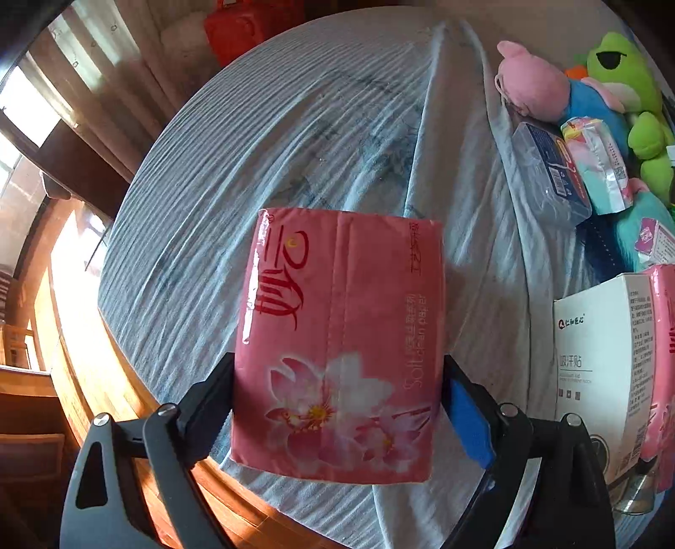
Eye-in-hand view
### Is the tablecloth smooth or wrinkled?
Wrinkled

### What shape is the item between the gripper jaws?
Rectangular

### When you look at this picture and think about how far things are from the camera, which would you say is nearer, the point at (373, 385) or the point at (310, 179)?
point at (373, 385)

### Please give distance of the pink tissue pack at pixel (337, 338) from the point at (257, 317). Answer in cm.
3.3

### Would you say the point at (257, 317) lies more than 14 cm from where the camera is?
nope

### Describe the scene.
A gripper with black jaws is positioned around a pink pack with flower pictures, above a table covered with a wrinkled grey-blue cloth. Plush toys, a white box and other packages are gathered along the right side. A sunlit wooden floor and a curtain can be seen on the left.

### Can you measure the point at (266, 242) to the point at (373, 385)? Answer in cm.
7.2

